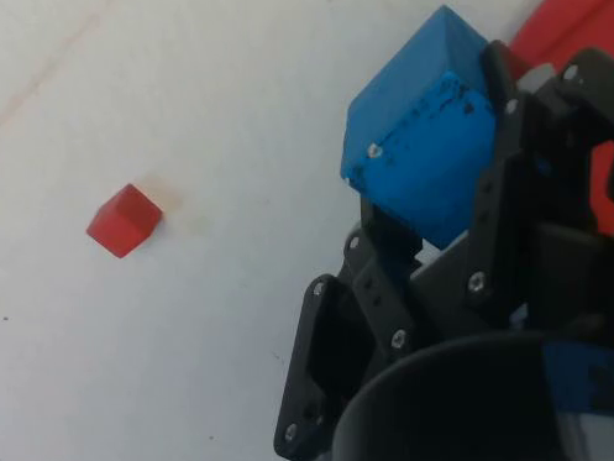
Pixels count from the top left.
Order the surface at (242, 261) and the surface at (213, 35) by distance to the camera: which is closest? The surface at (213, 35)
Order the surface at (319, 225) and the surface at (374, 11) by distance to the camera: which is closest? The surface at (374, 11)
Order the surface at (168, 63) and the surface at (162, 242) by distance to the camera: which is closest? The surface at (168, 63)
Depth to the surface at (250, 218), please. 488 mm
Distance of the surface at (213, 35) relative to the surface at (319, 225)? 136 mm
